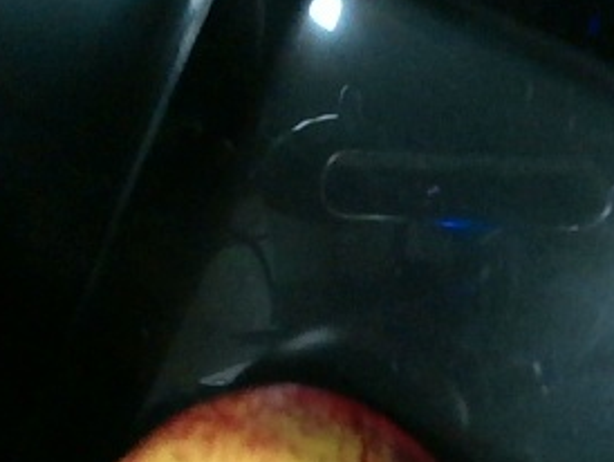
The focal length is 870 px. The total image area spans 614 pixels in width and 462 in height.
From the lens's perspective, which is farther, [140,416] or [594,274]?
[140,416]

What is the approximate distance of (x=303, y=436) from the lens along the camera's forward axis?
12.8 cm

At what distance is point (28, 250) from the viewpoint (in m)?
0.168

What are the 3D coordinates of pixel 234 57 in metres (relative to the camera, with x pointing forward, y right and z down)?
(0.179, -0.014, -0.034)

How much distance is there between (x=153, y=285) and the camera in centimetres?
18.6

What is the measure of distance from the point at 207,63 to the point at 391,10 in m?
0.038

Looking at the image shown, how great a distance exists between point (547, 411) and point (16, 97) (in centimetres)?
11.4

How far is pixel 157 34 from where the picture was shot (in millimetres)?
174

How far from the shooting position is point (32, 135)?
15.5 centimetres

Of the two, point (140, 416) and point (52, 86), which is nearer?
point (52, 86)

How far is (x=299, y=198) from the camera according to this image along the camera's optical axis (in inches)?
7.04

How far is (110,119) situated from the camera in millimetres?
173

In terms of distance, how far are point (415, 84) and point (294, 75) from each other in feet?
0.079

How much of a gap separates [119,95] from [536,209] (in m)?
0.083

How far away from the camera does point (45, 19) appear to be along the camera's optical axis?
0.146 meters

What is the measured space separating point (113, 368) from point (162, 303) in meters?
0.019

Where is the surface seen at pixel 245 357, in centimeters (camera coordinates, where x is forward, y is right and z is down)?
(18.3, -1.3, 2.7)

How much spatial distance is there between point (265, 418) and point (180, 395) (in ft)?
0.195

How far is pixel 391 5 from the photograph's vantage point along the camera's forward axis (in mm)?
173

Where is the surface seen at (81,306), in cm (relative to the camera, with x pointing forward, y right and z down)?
(18.9, -4.9, 1.7)
